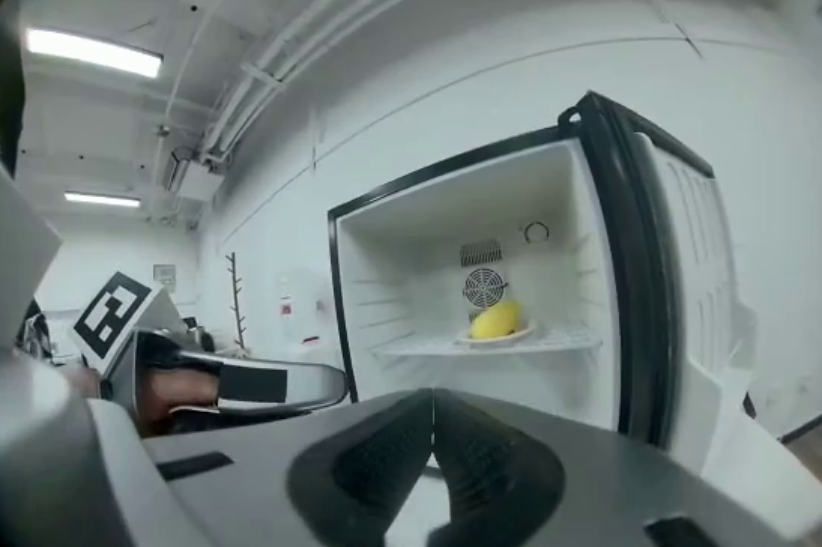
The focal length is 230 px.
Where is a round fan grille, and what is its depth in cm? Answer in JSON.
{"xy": [483, 284], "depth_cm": 44.9}
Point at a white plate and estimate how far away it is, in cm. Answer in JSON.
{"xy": [487, 343], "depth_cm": 29.4}
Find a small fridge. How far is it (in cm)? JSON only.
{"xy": [594, 220], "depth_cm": 20.4}
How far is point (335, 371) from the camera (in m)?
0.128
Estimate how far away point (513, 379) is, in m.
0.425
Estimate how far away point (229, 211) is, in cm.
215.0
